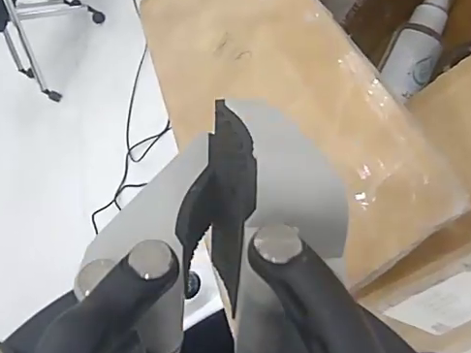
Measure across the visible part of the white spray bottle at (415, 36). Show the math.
Real size ~ 3.4 cm
Edges: (400, 29), (442, 50)
Size in the image = sqrt((442 - 400)**2 + (50 - 29)**2) = 47 px
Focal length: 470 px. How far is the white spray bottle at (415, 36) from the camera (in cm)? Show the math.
Distance from the camera = focal length * real size / size in the image = 470 * 3.4 / 47 = 34.0 cm
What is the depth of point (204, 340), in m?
0.77
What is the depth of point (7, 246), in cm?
206.5
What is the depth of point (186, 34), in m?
0.32
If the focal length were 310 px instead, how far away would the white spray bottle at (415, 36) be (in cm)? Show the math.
Distance from the camera = focal length * real size / size in the image = 310 * 3.4 / 47 = 22.4 cm
